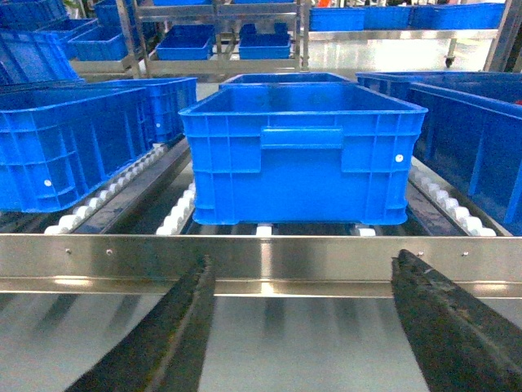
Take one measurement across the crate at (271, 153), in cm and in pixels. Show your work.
Actual span ~ 29.1 cm
Opposite edges: (192, 153), (411, 153)
Span in pixels = 411 - 192 = 219 px
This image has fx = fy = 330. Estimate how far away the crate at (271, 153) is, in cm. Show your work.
Distance = focal length * actual span / span in pixels = 330 * 29.1 / 219 = 43.8 cm
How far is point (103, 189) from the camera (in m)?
0.657
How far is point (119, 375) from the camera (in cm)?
6.3
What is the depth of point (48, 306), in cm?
80.8
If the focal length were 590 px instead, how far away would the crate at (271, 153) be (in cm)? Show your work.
Distance = focal length * actual span / span in pixels = 590 * 29.1 / 219 = 78.4 cm
